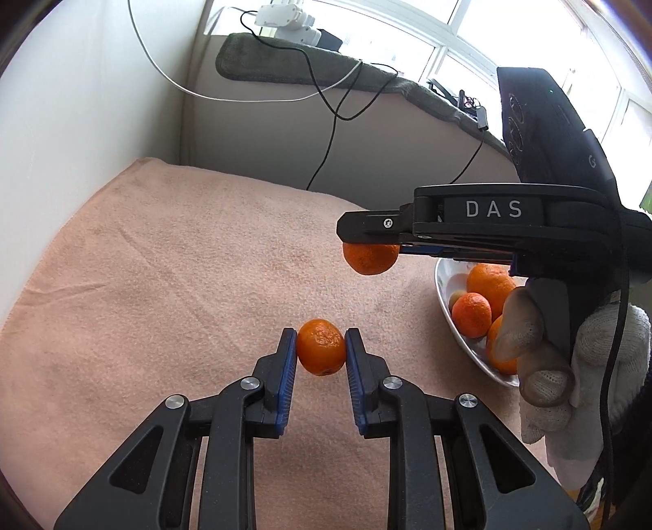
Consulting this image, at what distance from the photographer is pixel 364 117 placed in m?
0.35

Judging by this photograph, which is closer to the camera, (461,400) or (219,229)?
(461,400)

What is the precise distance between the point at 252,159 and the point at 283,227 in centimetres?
23.6

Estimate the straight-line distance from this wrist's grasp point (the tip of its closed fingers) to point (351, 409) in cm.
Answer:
6.2

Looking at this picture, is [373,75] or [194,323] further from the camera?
[373,75]

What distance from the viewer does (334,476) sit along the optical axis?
112 mm

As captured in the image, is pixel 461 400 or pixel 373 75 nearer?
pixel 461 400

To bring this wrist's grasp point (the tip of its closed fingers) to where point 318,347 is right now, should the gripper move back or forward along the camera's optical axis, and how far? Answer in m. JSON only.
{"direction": "back", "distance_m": 0.021}

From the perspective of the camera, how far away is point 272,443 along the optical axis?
118 millimetres

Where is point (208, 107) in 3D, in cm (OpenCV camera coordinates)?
(-19.4, -28.2, 33.3)

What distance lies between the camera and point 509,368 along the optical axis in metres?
0.17

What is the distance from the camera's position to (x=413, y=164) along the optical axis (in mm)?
410

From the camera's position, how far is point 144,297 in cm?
15.1

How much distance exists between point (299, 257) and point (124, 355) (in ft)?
0.55

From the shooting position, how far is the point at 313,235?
0.25 m

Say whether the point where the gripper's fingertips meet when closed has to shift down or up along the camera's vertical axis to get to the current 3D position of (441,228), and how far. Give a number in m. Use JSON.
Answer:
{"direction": "up", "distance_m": 0.050}

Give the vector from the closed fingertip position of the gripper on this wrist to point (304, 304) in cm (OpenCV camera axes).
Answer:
(-1.3, -0.9, 6.7)

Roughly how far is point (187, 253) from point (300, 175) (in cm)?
29.4

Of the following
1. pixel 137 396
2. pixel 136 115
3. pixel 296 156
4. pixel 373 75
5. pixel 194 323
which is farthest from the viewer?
pixel 296 156

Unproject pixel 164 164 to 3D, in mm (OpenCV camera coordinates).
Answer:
(-208, -142, 263)

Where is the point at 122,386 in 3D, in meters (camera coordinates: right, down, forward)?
(-0.122, 0.071, 0.105)

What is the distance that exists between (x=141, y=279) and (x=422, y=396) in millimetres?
198

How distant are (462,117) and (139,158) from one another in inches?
21.23

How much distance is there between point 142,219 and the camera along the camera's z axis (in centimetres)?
19.5

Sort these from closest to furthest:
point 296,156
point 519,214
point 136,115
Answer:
point 519,214 → point 136,115 → point 296,156

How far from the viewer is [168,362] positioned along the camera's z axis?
0.13 meters

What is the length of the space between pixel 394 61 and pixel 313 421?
1327mm
